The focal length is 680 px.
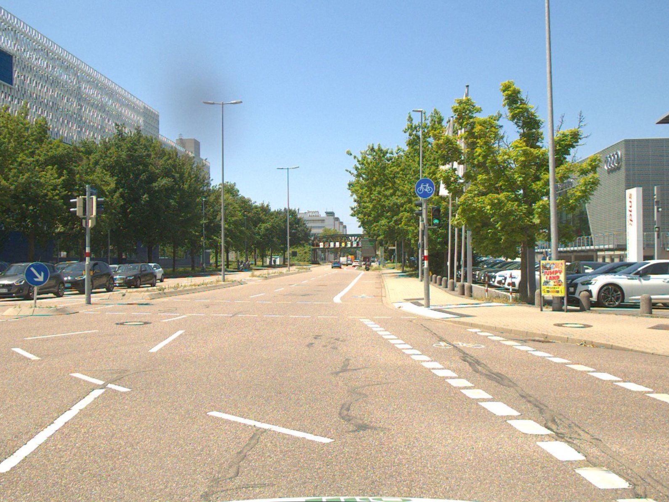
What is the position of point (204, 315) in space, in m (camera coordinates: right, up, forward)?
(-3.40, -1.60, 17.60)

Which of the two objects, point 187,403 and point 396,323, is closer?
point 187,403

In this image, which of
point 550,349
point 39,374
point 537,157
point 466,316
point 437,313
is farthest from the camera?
point 537,157

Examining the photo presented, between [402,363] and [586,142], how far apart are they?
1384 cm

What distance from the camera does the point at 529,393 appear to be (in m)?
7.57

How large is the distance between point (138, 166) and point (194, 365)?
7187cm

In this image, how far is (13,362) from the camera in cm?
956

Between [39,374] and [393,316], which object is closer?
[39,374]

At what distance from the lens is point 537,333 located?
13330mm

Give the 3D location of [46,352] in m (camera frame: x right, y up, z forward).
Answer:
(-4.57, -1.54, 10.67)

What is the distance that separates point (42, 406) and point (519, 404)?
4.87 meters

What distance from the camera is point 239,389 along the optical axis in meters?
7.65

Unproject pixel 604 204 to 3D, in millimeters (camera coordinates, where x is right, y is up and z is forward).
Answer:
(26784, 4404, 67473)

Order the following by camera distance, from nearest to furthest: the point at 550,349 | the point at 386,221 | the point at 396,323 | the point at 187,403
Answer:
the point at 187,403 < the point at 550,349 < the point at 396,323 < the point at 386,221

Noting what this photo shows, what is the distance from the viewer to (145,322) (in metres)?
15.7

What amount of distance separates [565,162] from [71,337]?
15.8m

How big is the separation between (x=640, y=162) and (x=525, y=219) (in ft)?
156

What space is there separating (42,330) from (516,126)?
15.2 metres

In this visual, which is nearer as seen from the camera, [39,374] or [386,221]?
[39,374]

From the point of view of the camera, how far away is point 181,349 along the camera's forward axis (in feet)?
36.3

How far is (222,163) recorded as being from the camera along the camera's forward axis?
39.5 meters

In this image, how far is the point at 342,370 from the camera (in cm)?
906

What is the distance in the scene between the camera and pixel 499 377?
335 inches
